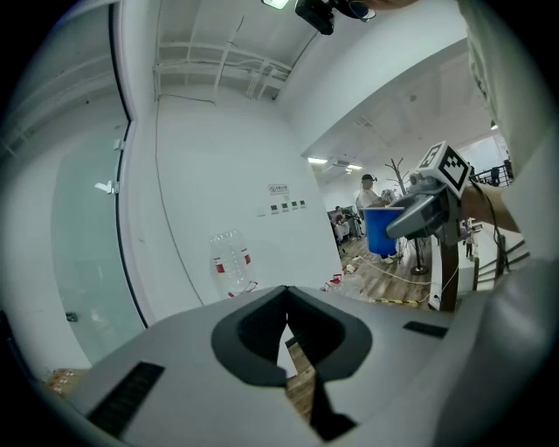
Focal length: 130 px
| nearest to cam (the spot at x=304, y=294|the spot at x=264, y=284) | spot at x=304, y=294 |
| nearest to cam (the spot at x=361, y=200|the spot at x=358, y=127) | spot at x=361, y=200 |
| nearest to cam (the spot at x=351, y=213|the spot at x=279, y=174) | spot at x=279, y=174 |
| range the spot at x=351, y=213 to the spot at x=279, y=174 (metres) | 4.19 |
| distance between the spot at x=358, y=127 and the spot at x=304, y=294 (metres) | 4.40 |
| Euclidean the spot at x=361, y=200–the spot at x=182, y=127 (metres) | 2.74 |
| estimated depth of the spot at x=182, y=127 (metres) | 0.96 |
